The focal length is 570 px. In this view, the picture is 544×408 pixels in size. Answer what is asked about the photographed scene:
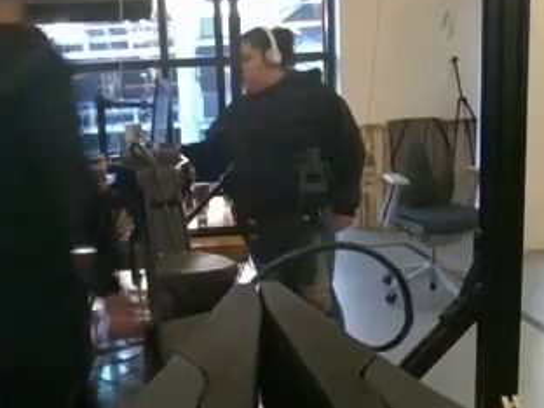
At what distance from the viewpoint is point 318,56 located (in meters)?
4.41

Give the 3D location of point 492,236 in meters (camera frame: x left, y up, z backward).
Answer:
(-0.231, -0.034, -0.622)

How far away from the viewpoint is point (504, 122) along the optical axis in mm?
600

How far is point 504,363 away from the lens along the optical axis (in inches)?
25.58

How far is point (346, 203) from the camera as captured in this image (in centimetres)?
200.1

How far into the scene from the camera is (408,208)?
362.9cm

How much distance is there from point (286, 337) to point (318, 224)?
1.91 metres

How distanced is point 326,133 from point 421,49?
2.73 meters

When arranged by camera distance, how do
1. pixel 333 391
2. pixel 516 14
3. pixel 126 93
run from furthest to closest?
pixel 126 93 → pixel 516 14 → pixel 333 391

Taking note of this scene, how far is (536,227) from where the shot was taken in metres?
4.31

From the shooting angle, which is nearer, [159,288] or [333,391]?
[333,391]

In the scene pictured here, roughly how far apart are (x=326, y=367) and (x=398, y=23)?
4.57 m

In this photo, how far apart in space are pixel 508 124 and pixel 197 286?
1.242 feet

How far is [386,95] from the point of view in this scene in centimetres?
437.9

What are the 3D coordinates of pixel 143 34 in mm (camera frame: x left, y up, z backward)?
(965, 1273, -4166)

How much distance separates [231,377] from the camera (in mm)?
67

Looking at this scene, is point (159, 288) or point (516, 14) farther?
point (516, 14)

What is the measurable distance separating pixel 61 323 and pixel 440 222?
2.90 m

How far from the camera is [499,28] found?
23.01 inches

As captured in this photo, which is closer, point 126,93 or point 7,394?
point 7,394

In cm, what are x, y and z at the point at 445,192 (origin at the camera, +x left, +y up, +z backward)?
(-108.5, 7.0, -370.4)

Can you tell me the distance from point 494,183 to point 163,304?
1.259 feet

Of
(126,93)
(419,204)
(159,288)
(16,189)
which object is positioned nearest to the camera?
(159,288)
